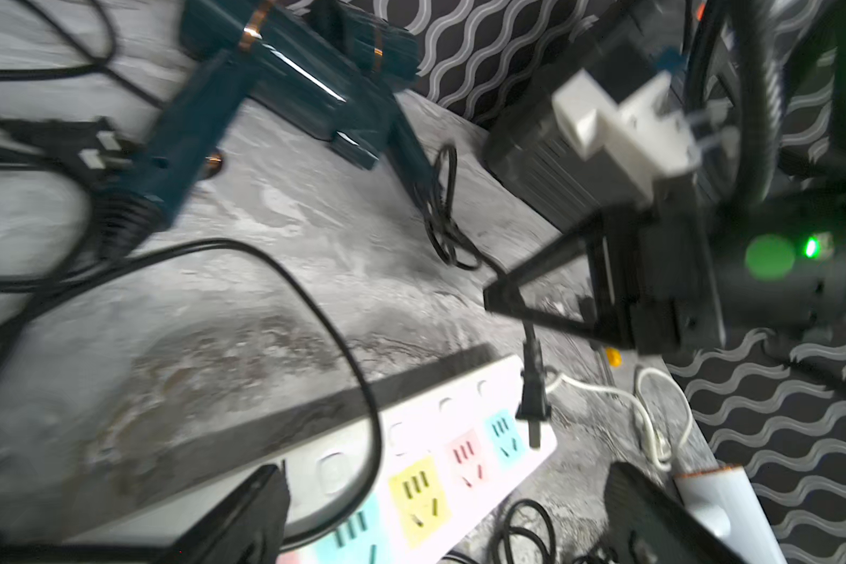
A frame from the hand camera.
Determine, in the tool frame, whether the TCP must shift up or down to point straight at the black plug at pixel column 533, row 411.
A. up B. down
B. down
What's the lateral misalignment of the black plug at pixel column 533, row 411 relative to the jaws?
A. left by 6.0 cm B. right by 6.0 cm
B. right by 6.0 cm
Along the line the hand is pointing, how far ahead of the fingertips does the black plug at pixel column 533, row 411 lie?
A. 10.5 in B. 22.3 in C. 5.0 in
C. 5.0 in
